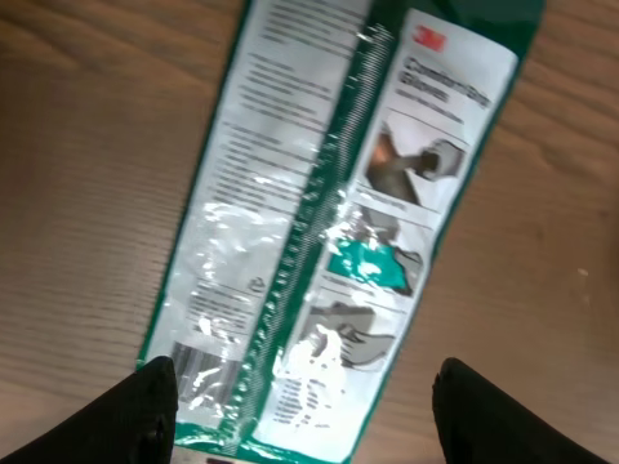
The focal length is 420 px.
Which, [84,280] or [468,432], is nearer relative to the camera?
[468,432]

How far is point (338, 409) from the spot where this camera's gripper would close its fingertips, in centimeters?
15.9

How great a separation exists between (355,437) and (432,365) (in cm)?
6.3

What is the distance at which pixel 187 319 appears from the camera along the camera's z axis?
217 millimetres

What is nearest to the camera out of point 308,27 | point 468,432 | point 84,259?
point 468,432

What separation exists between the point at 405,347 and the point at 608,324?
128 millimetres

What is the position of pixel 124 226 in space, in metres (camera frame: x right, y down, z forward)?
(-0.096, -0.003, 0.216)

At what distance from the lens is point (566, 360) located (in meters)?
0.26

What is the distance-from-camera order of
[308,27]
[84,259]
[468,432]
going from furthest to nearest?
1. [84,259]
2. [308,27]
3. [468,432]

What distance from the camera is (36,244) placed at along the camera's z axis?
0.21 metres

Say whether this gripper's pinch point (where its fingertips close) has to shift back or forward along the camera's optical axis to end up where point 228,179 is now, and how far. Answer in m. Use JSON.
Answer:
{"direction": "forward", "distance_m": 0.109}

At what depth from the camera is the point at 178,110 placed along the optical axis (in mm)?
205

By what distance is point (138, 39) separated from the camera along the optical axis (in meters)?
0.20

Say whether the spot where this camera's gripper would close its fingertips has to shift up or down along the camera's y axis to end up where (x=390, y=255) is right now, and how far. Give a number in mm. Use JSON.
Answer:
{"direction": "up", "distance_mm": 21}

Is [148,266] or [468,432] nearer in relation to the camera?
[468,432]

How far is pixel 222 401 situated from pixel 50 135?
16.3 centimetres

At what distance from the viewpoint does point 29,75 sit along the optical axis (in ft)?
0.64

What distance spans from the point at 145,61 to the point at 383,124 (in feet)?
0.39

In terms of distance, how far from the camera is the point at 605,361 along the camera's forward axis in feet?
0.87

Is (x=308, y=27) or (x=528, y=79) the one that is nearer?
(x=308, y=27)

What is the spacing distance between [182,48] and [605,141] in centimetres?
22.8

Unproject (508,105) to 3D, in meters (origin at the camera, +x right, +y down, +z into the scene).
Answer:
(0.104, -0.067, 0.220)

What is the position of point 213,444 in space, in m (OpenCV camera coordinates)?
(-0.055, 0.121, 0.236)

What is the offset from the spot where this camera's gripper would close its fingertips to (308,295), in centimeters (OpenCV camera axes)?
(0.2, 0.0, 12.4)

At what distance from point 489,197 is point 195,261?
6.35 inches

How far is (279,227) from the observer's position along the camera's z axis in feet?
0.69

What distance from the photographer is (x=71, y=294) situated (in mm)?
221
